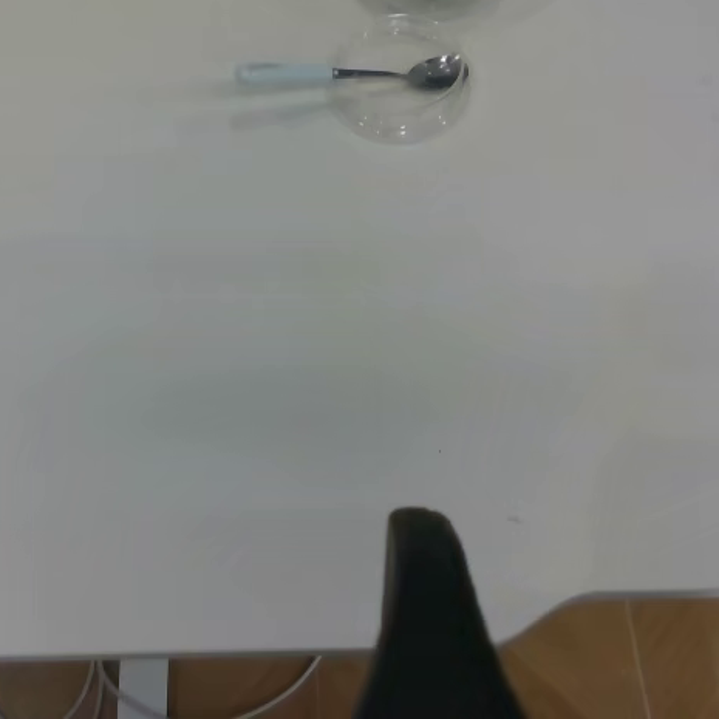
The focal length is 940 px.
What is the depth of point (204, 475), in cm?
47.9
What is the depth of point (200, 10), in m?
0.613
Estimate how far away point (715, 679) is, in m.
1.168
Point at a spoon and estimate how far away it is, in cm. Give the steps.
Location: (435, 73)
Edge pixels: (237, 81), (467, 71)
Size in the image = √((467 - 237)² + (81 - 71)²) = 230 px
Actual size ≈ 14.0 cm
Distance = focal length × actual size / size in the image = 940 × 14.0 / 230 = 57.2 cm
